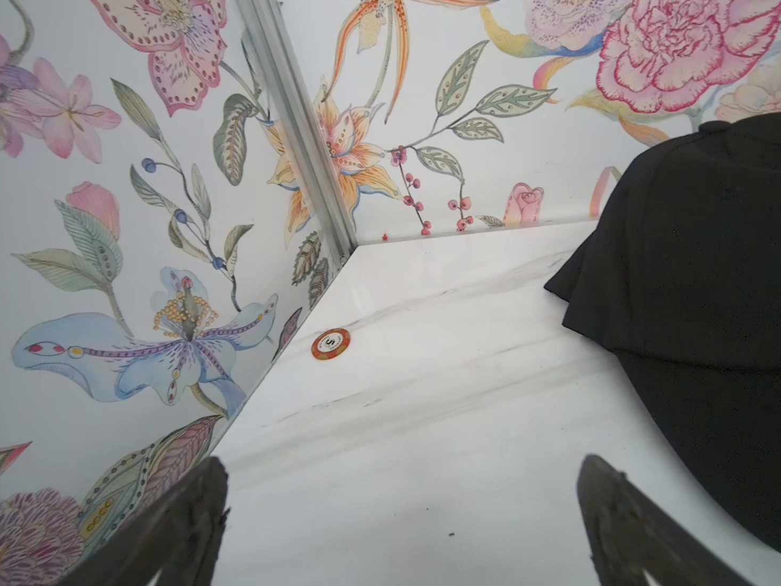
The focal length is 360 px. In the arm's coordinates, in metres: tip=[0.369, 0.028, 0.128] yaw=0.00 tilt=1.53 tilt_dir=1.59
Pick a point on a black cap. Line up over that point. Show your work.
Black cap: pixel (739, 278)
Where the gripper would land: below the picture
Offset right in the picture ~ 0.170 m
Offset up in the picture ~ 0.104 m
Picture right, in the arm's axes = (cos(yaw), sin(yaw)) = (cos(0.00), sin(0.00)) = (1.000, 0.000)
Picture up, in the arm's axes = (-sin(yaw), cos(yaw)) = (0.000, 1.000)
Move = offset right * picture right + offset up * picture up = 0.170 * (1.000, 0.000) + 0.104 * (0.000, 1.000) = (0.170, 0.104) m
Goal = tip + move = (0.369, 0.028) + (0.170, 0.104) = (0.539, 0.132) m
Distance to move = sqrt(0.170**2 + 0.104**2) = 0.199 m
Lined up before moving (within 0.02 m)? 0.199 >= 0.02, so no
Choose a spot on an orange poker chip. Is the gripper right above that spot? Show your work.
Orange poker chip: pixel (332, 342)
Where the gripper would land: below the picture
Offset right in the picture ~ -0.101 m
Offset up in the picture ~ 0.216 m
Picture right, in the arm's axes = (cos(yaw), sin(yaw)) = (cos(0.00), sin(0.00)) = (1.000, 0.000)
Picture up, in the arm's axes = (-sin(yaw), cos(yaw)) = (0.000, 1.000)
Move = offset right * picture right + offset up * picture up = -0.101 * (1.000, 0.000) + 0.216 * (0.000, 1.000) = (-0.101, 0.216) m
Goal = tip + move = (0.369, 0.028) + (-0.101, 0.216) = (0.268, 0.244) m
Distance to move = sqrt((-0.101)**2 + 0.216**2) = 0.238 m
Lined up (within 0.02 m)? 0.238 >= 0.02, so no
